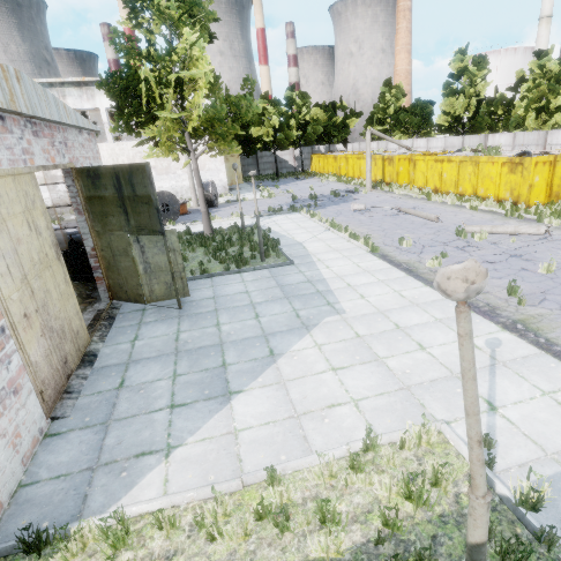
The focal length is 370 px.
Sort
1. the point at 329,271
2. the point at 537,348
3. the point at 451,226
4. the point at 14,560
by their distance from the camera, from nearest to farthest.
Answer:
the point at 14,560, the point at 537,348, the point at 329,271, the point at 451,226

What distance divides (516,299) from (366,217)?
40.6 feet

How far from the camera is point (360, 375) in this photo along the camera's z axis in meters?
6.76

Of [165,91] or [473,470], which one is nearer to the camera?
[473,470]

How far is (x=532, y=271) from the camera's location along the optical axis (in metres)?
10.6

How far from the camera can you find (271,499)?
451 cm

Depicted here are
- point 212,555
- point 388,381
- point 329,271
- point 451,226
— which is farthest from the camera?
point 451,226

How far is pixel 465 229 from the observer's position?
50.0 ft

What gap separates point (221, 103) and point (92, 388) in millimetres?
13591

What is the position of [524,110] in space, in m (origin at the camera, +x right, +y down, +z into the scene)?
(18.65, -12.94, 27.21)

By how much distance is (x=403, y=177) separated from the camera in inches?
1249

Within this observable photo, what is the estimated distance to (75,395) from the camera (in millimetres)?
7227

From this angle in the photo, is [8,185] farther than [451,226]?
No

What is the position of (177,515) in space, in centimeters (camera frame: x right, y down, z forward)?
(-125, 288, 454)

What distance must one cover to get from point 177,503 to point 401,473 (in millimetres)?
2798

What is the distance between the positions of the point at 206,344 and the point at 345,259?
22.9 feet

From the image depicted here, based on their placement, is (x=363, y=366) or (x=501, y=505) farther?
(x=363, y=366)

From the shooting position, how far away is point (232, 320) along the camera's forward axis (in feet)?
31.8

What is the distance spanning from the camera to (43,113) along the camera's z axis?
27.2ft

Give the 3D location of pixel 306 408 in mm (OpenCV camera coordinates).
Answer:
(454, 2143, 6098)

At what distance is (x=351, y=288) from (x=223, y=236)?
28.5ft

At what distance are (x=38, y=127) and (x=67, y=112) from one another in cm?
167

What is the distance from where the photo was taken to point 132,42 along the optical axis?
1599cm
